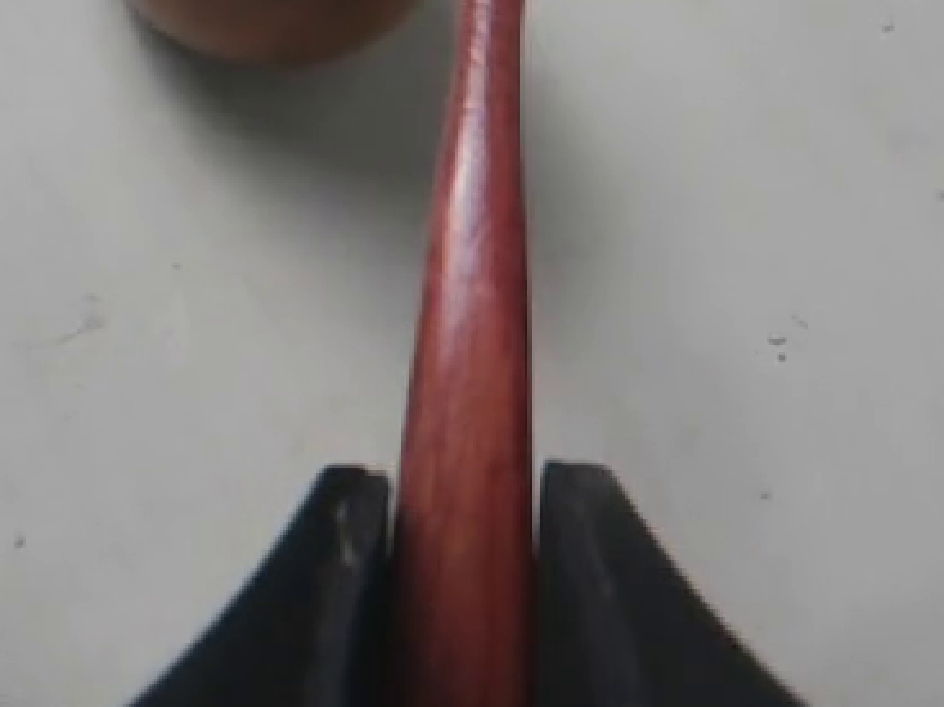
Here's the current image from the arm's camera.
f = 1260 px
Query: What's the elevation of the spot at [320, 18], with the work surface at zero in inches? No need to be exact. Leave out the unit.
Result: 2
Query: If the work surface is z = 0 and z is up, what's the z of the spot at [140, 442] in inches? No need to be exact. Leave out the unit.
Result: 0
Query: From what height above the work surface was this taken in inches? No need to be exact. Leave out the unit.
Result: 10
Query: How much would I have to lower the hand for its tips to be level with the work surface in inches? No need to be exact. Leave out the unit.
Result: 6
